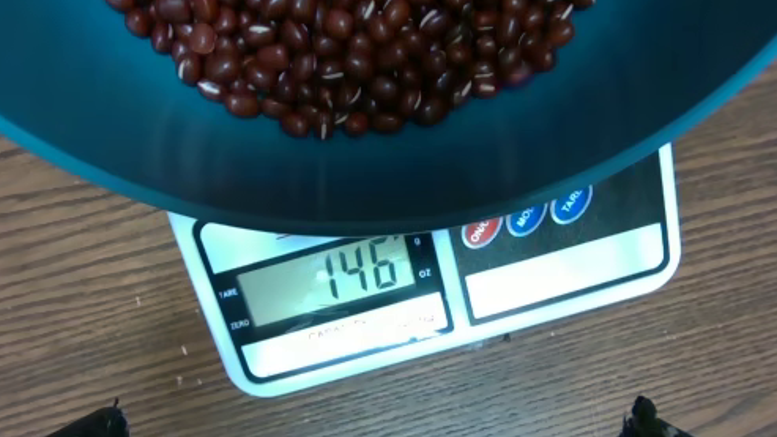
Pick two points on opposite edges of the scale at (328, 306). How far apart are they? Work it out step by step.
True size ≈ 15.3 cm
Edges: (202, 308), (678, 241)
Size in pixels = √((678 − 202)² + (308 − 241)²) = 481 px
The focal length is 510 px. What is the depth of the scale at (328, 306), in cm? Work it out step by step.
Distance = focal length × true size ÷ size in pixels = 510 × 15.3 ÷ 481 = 16.2 cm
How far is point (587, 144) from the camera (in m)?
0.084
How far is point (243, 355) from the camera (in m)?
0.162
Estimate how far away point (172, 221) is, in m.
0.150
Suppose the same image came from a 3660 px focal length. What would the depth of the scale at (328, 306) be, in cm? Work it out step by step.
Distance = focal length × true size ÷ size in pixels = 3660 × 15.3 ÷ 481 = 116.4 cm
